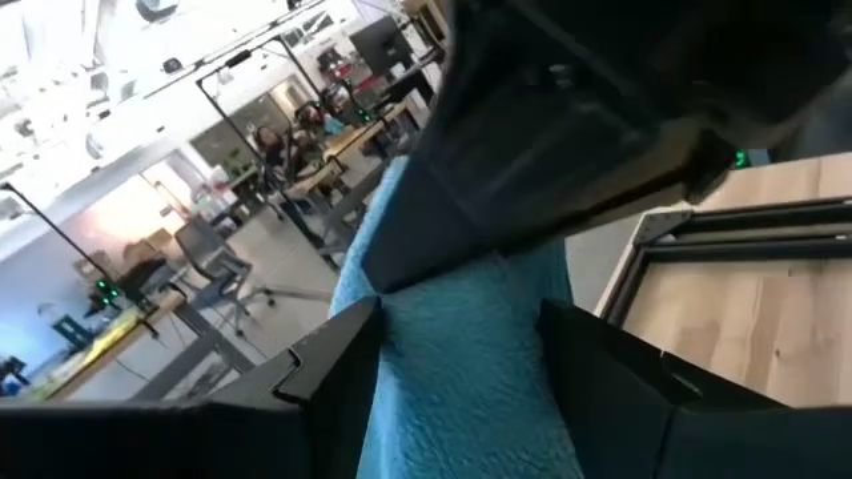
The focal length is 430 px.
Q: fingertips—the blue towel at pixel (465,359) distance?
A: 0.6 in
